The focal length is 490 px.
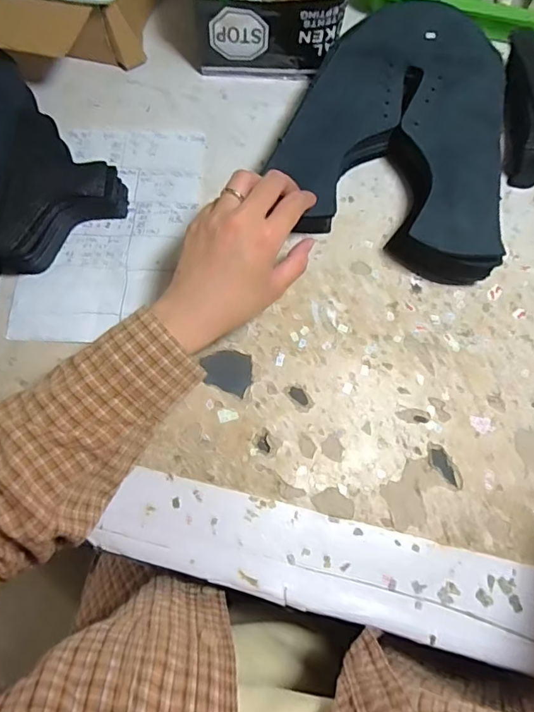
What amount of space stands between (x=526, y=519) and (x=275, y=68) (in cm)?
43.7

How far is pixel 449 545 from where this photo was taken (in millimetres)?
361

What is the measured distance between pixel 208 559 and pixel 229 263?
201 millimetres

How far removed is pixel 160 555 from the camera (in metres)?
0.350

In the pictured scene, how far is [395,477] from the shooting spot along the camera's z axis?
372 millimetres

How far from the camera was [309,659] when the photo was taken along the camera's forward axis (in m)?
0.392

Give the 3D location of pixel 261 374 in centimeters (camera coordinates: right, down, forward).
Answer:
(-0.5, 1.3, 38.8)

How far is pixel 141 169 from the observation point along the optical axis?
435mm

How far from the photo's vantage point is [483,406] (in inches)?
15.35

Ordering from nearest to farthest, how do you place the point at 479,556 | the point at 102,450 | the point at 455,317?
the point at 102,450 → the point at 479,556 → the point at 455,317

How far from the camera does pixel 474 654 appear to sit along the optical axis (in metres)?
0.346

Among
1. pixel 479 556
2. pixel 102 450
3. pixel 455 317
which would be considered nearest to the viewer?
pixel 102 450

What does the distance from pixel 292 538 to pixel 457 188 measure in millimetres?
287

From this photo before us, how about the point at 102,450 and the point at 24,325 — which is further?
the point at 24,325

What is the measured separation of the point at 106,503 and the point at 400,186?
14.02 inches

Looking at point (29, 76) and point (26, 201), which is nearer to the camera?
point (26, 201)

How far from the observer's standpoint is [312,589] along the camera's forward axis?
34.7 cm

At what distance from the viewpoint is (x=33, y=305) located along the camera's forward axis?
0.395 metres

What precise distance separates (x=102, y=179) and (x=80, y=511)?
252mm

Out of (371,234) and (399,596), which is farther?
(371,234)

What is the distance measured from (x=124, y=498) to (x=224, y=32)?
1.312 feet

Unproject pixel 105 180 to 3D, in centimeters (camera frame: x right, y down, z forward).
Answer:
(-13.2, -14.3, 38.3)

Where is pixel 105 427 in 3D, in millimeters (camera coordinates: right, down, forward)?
(-106, 45, 319)
